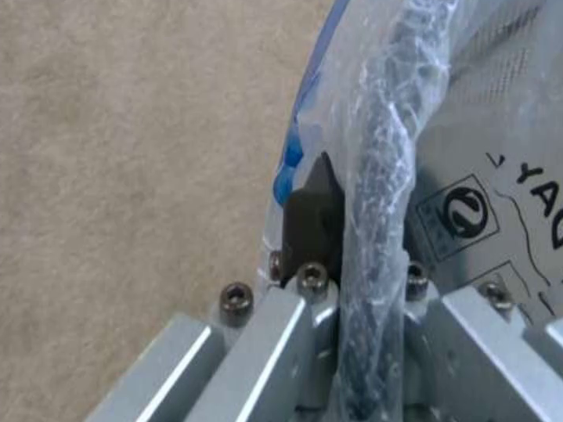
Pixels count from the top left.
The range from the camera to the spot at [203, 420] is 2.7in.
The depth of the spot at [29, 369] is 14.5in.
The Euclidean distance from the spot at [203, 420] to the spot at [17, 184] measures 16.2in.
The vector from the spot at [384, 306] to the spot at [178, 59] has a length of 15.6in.
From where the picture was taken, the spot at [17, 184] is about 15.4in away.
